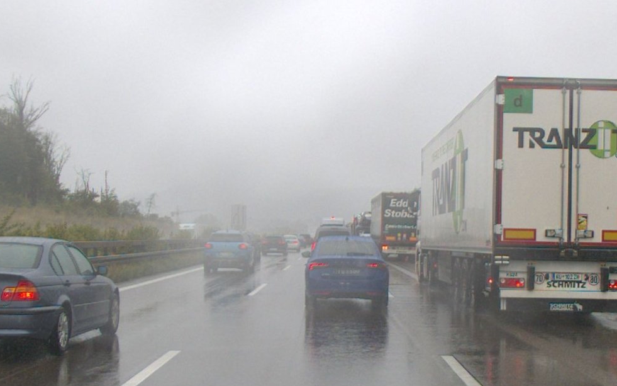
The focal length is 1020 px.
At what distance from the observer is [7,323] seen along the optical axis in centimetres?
1157

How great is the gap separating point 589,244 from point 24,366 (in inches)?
378

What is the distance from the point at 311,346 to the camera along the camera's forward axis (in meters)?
20.1

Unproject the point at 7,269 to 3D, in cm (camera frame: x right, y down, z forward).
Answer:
(-340, 83, 1164)

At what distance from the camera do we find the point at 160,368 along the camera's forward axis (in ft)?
37.6

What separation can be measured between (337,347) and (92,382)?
29.2ft

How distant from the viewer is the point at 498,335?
16.7 meters

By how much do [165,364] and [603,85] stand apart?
9.05 meters

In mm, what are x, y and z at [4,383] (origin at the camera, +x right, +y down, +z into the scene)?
(-3423, 2052, 11558)

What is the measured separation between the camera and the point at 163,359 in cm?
1234

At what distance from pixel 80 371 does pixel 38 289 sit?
1.02 meters

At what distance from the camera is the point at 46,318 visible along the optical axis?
39.0 ft

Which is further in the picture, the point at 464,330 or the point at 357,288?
the point at 357,288

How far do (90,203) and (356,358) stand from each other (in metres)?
9.56

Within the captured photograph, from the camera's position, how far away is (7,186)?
11.8m

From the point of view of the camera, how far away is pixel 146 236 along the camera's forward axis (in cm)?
3942

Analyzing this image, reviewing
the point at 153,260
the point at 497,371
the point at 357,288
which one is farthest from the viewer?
the point at 153,260

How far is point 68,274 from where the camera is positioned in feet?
38.6

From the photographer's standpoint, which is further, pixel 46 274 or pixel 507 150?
pixel 507 150

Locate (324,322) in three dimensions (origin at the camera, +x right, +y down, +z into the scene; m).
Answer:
(0.32, 2.45, 20.15)

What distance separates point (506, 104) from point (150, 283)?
1703 cm

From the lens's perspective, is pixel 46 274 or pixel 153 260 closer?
pixel 46 274

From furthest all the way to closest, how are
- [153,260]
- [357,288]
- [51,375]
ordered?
1. [153,260]
2. [357,288]
3. [51,375]
